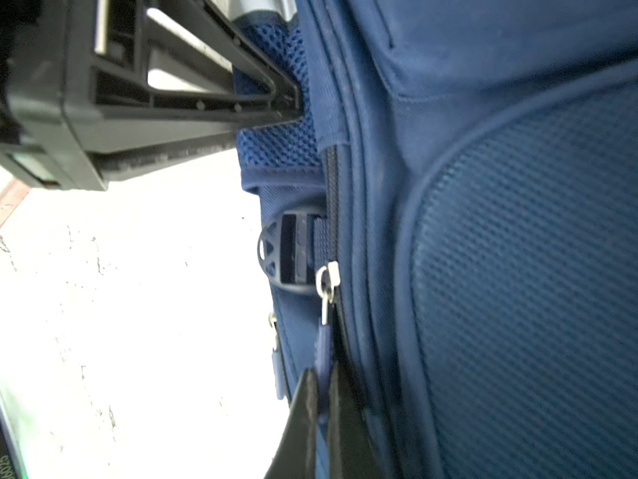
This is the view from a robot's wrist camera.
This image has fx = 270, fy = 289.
In terms of depth, which comes first from the camera: the spot at pixel column 219, row 24 or the spot at pixel column 125, row 275? Use a full sentence.
Answer:
Of the spot at pixel column 219, row 24 and the spot at pixel column 125, row 275, nearest the camera position is the spot at pixel column 219, row 24.
The spot at pixel column 41, row 44 is how far from the silver slider at column 330, row 275? Use a full sentence.
Answer:
Measured in 3D, the distance from the silver slider at column 330, row 275 to the spot at pixel column 41, row 44 is 9.7 centimetres.
How far is the silver slider at column 330, row 275 from where the picture was taken? Use a full sentence.
Answer:
Looking through the camera, the silver slider at column 330, row 275 is about 8.8 centimetres away.
Could you check which is nearer to the camera, the spot at pixel column 40, row 236 or the spot at pixel column 551, row 38? Use a full sentence.
Answer:
Of the spot at pixel column 40, row 236 and the spot at pixel column 551, row 38, the lower depth value goes to the spot at pixel column 551, row 38.
Work out how far the spot at pixel column 41, row 44 is from the camera's viewpoint. Use a full sentence.
Answer:
From where the picture was taken, the spot at pixel column 41, row 44 is about 7.1 centimetres away.
Depth check: is the spot at pixel column 39, row 435 in front of the spot at pixel column 229, row 59 from the camera's point of view? Reply YES or NO.
Answer:
NO
Could you work out the distance between the spot at pixel column 229, row 59 and the spot at pixel column 551, row 38? Use a full sentence.
Answer:
The spot at pixel column 229, row 59 and the spot at pixel column 551, row 38 sit about 10.0 centimetres from each other.
